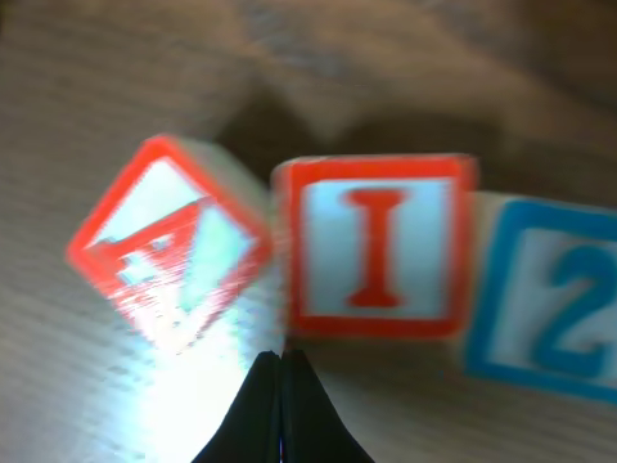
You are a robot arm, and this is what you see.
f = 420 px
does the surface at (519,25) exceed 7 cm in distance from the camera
Yes

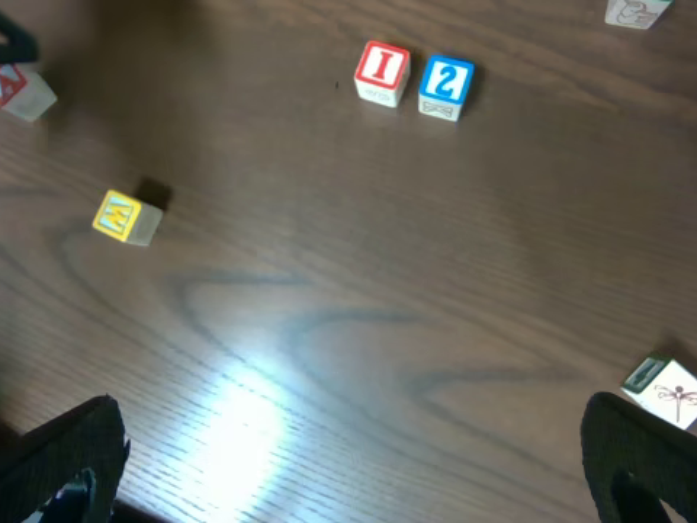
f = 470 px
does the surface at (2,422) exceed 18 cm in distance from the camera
Yes

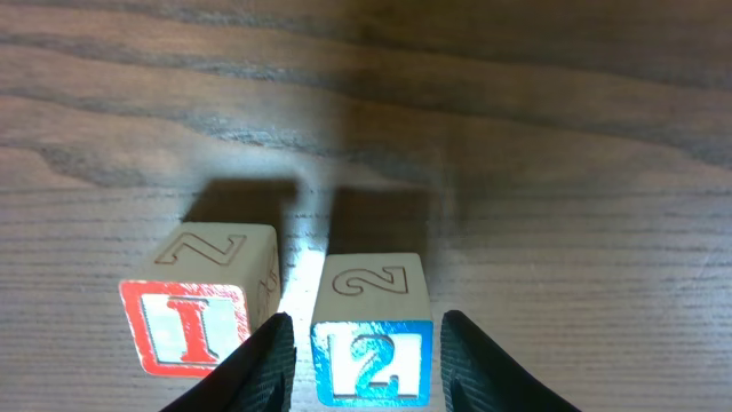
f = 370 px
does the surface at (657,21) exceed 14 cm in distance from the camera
No

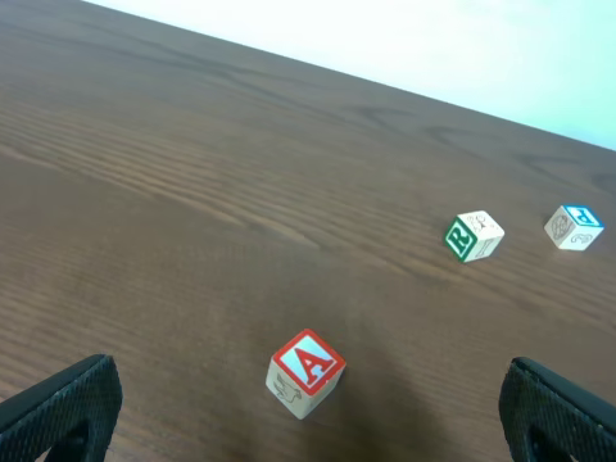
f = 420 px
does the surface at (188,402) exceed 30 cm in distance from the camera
No

